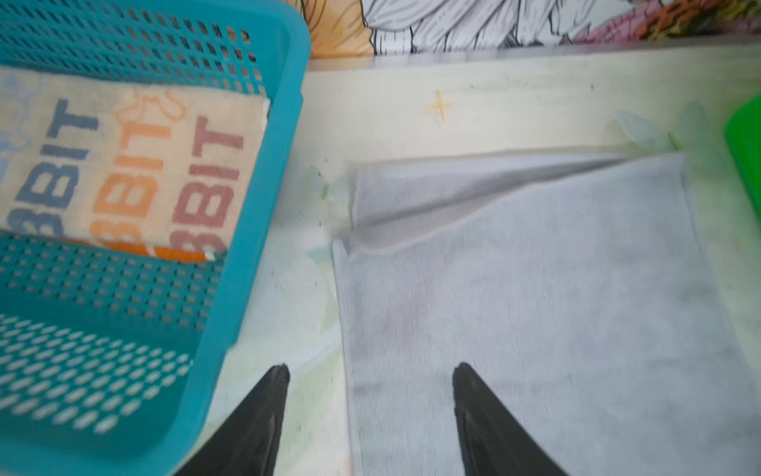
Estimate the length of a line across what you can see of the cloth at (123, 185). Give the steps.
Physical span ~ 13.2 cm
Edge pixels: (117, 249), (134, 84)
Span in the image = sqrt((134 - 117)**2 + (249 - 84)**2) = 166 px
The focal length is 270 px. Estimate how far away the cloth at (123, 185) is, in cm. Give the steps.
Depth = focal length * physical span / span in the image = 270 * 13.2 / 166 = 21.5 cm
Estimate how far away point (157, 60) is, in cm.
22.2
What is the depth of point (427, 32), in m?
0.301
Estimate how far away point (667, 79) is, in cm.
30.1
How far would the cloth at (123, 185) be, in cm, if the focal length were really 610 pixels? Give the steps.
Depth = focal length * physical span / span in the image = 610 * 13.2 / 166 = 48.5 cm
